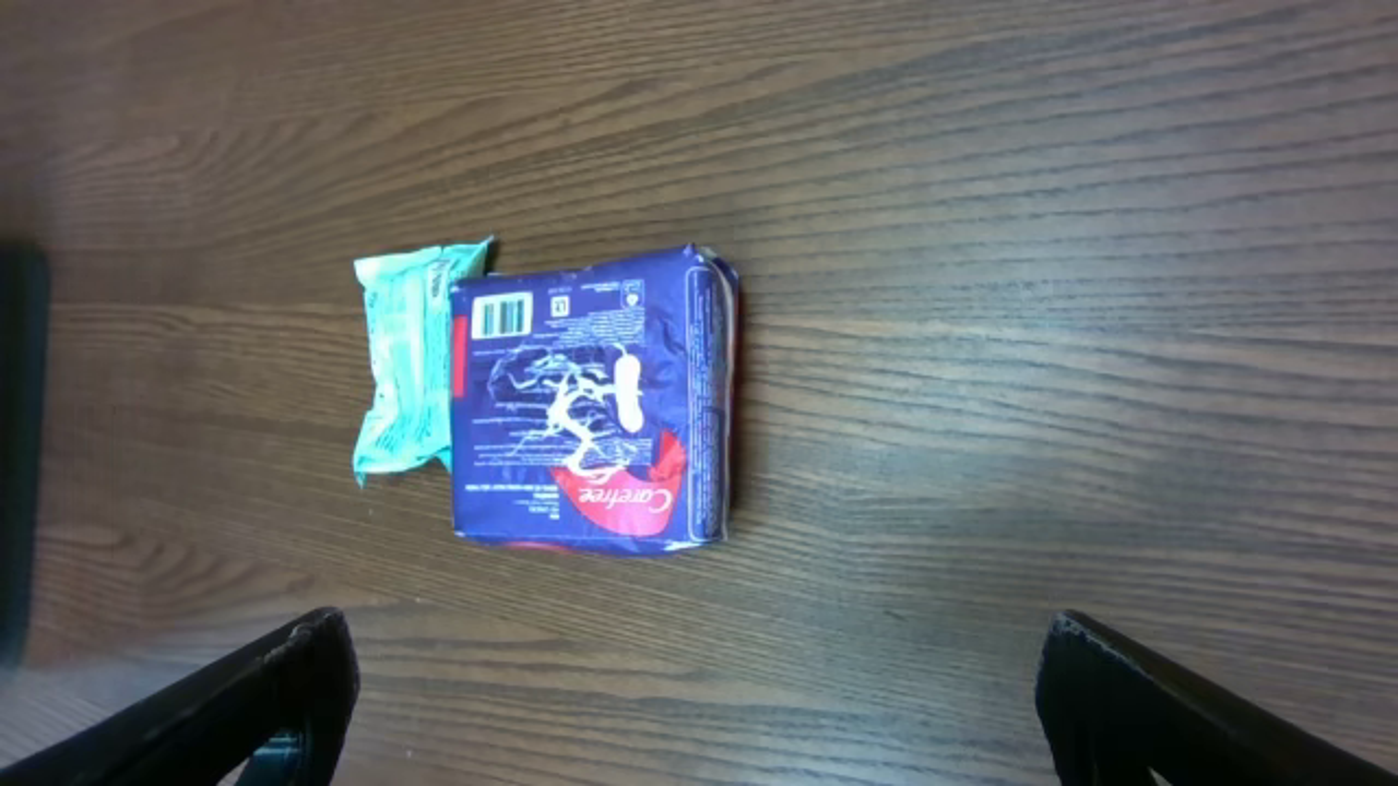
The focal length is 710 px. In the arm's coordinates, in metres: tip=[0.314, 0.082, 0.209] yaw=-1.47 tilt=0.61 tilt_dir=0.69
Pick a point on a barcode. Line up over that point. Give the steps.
Barcode: at (503, 313)
Going straight down, the gripper lands at: (882, 506)
Error right in the picture ~ -0.156 m
Error up in the picture ~ 0.082 m
Picture right, in the arm's axes = (cos(yaw), sin(yaw)) = (cos(-1.47), sin(-1.47)) = (0.101, -0.995)
Picture up, in the arm's axes = (-sin(yaw), cos(yaw)) = (0.995, 0.101)
Move = error right * picture right + error up * picture up = -0.156 * (0.101, -0.995) + 0.082 * (0.995, 0.101) = (0.066, 0.164) m
New position = tip + move = (0.314, 0.082) + (0.066, 0.164) = (0.380, 0.246) m
Length of the move = sqrt(0.066**2 + 0.164**2) = 0.177 m
Already lined up (within 0.02 m)? 0.177 >= 0.02, so no
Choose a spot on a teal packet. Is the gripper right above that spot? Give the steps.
Teal packet: at (405, 435)
Going straight down, the gripper lands at: (882, 506)
Error right in the picture ~ -0.235 m
Error up in the picture ~ 0.027 m
Picture right, in the arm's axes = (cos(yaw), sin(yaw)) = (cos(-1.47), sin(-1.47)) = (0.101, -0.995)
Picture up, in the arm's axes = (-sin(yaw), cos(yaw)) = (0.995, 0.101)
Move = error right * picture right + error up * picture up = -0.235 * (0.101, -0.995) + 0.027 * (0.995, 0.101) = (0.003, 0.237) m
New position = tip + move = (0.314, 0.082) + (0.003, 0.237) = (0.317, 0.319) m
Length of the move = sqrt(0.003**2 + 0.237**2) = 0.237 m
Lined up (within 0.02 m)? 0.237 >= 0.02, so no
